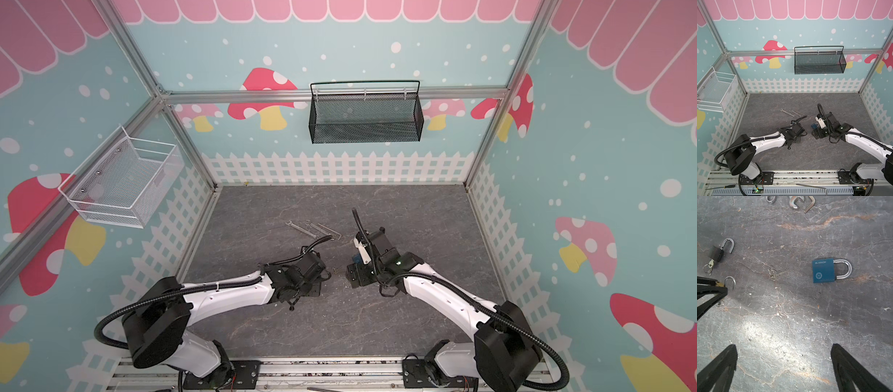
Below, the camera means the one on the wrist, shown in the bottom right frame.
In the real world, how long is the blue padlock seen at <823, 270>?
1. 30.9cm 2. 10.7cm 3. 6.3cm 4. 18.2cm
3. 6.3cm
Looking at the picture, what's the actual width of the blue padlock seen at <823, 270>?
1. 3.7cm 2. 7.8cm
1. 3.7cm
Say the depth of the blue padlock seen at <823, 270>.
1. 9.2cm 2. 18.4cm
2. 18.4cm
